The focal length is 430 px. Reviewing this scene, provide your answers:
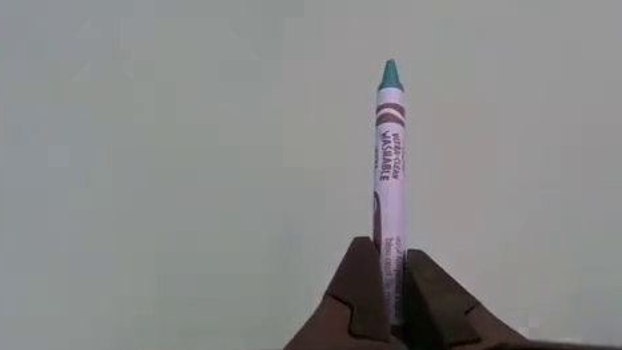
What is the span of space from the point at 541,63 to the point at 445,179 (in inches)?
3.93

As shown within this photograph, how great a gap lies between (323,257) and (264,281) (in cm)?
3.3

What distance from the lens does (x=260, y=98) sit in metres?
0.254

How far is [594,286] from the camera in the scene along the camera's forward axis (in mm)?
218

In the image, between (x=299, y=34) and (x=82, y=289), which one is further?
(x=299, y=34)

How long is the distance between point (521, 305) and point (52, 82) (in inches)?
11.26

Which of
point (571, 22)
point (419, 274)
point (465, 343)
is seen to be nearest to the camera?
point (465, 343)

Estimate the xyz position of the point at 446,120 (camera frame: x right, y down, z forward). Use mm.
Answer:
(79, -31, 248)

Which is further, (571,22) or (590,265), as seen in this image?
(571,22)

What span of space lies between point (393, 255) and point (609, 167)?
213mm

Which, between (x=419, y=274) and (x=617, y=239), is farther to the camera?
(x=617, y=239)

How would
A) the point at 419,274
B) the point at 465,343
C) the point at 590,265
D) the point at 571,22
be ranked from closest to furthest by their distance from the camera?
1. the point at 465,343
2. the point at 419,274
3. the point at 590,265
4. the point at 571,22

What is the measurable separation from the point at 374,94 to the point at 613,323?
0.182m

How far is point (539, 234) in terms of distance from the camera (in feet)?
0.744

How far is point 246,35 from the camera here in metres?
0.266

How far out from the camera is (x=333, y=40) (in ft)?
0.867

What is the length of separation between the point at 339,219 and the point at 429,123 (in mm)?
77

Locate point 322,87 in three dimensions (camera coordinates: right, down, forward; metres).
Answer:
(0.007, -0.051, 0.255)

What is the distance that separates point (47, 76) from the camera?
26.0cm

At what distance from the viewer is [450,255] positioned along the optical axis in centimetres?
22.5

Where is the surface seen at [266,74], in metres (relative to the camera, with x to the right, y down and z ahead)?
(-0.025, -0.058, 0.259)

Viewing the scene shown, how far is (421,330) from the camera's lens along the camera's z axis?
75 millimetres

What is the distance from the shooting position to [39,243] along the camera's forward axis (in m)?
0.232
